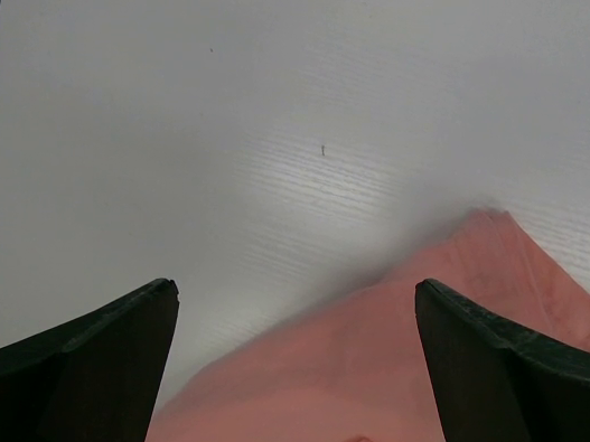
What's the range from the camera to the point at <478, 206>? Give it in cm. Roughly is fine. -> ~27 centimetres
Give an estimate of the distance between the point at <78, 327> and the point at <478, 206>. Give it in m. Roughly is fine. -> ~0.24 metres
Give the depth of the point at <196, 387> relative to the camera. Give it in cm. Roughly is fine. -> ~30 centimetres
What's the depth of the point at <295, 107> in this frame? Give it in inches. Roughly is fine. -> ~12 inches
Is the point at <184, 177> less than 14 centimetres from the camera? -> no
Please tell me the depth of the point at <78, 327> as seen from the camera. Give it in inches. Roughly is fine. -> ~4 inches
